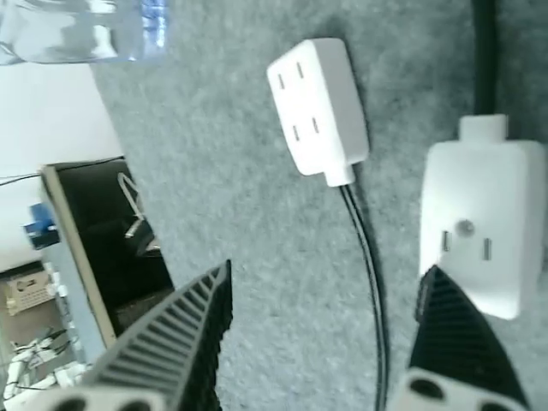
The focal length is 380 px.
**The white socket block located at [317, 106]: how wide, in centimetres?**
3.4 centimetres.

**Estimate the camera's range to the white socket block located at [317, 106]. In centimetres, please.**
15.0 centimetres.

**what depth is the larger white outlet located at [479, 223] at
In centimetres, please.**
11.9 centimetres.

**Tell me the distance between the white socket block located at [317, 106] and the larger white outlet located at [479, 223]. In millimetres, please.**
71 millimetres.

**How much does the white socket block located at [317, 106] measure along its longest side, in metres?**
0.058 metres.

